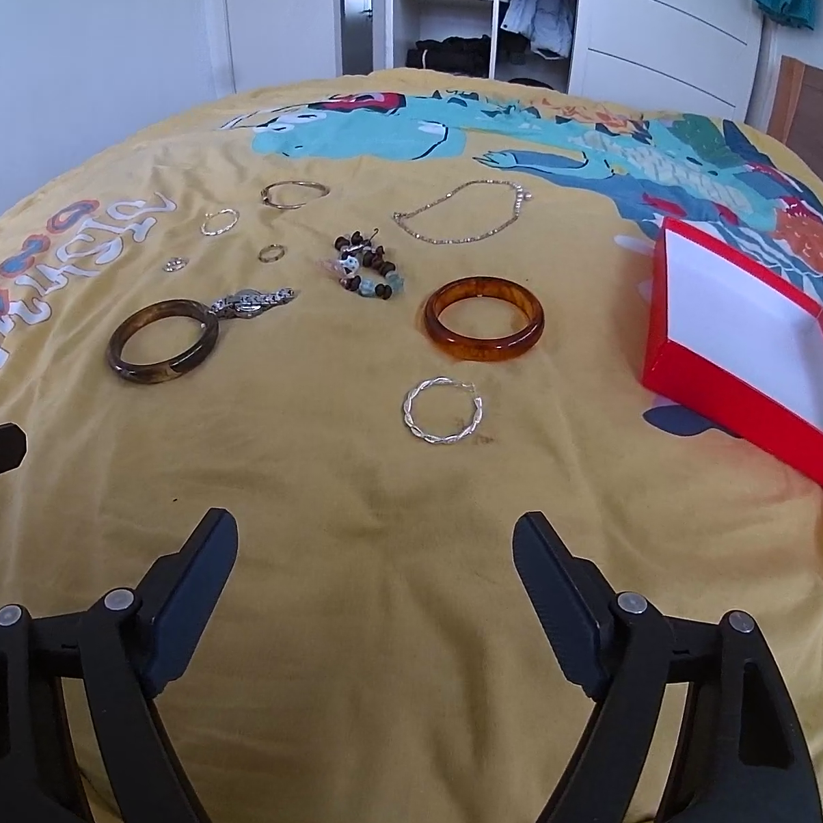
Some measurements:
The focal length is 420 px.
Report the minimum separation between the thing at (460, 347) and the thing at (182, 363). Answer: Approx. 0.127 m
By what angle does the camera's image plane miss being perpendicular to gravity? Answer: Approx. 38°
